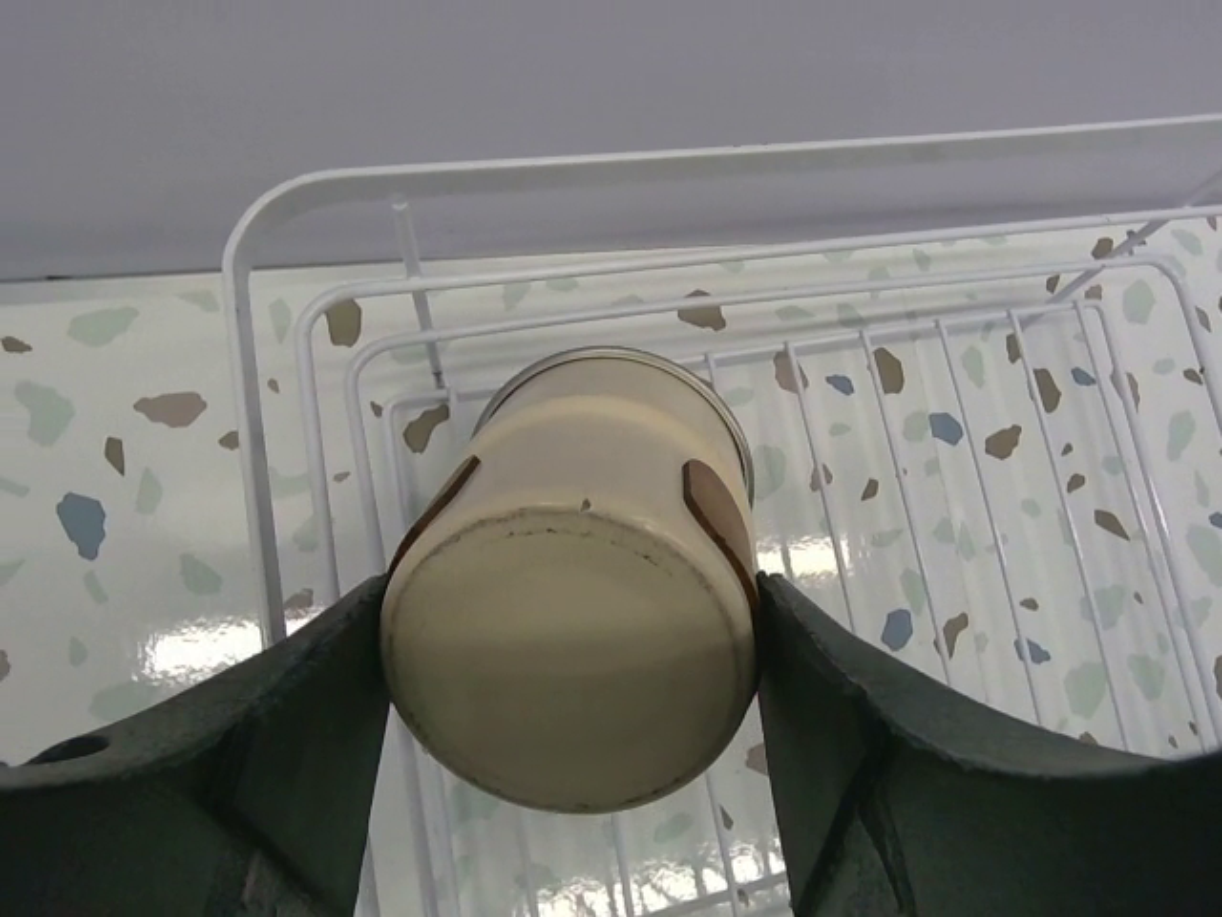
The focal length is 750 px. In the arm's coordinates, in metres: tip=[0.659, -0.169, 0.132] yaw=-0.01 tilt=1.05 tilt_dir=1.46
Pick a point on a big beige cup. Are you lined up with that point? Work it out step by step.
Big beige cup: at (569, 639)
Going straight down, the gripper lands at: (582, 587)
Error right in the picture ~ -0.005 m
Error up in the picture ~ -0.009 m
Picture right, in the arm's axes = (cos(yaw), sin(yaw)) = (cos(-0.01), sin(-0.01)) = (1.000, -0.010)
Picture up, in the arm's axes = (-sin(yaw), cos(yaw)) = (0.010, 1.000)
Move = error right * picture right + error up * picture up = -0.005 * (1.000, -0.010) + (-0.009) * (0.010, 1.000) = (-0.005, -0.009) m
Target = tip + move = (0.659, -0.169) + (-0.005, -0.009) = (0.654, -0.178) m
Length of the move = sqrt((-0.005)**2 + (-0.009)**2) = 0.010 m
Lined up (within 0.02 m)? 0.010 < 0.02, so yes
